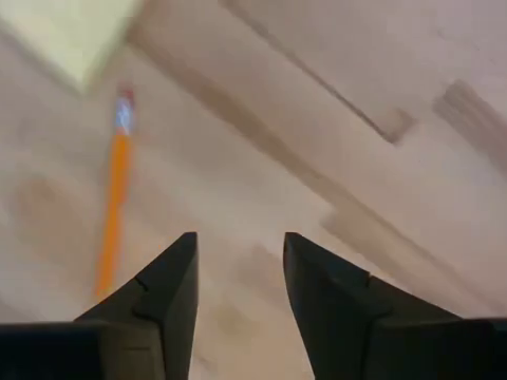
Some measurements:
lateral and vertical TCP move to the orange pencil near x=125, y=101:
6.0 cm left, 3.4 cm up
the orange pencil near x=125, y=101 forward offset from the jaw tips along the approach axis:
9.4 cm
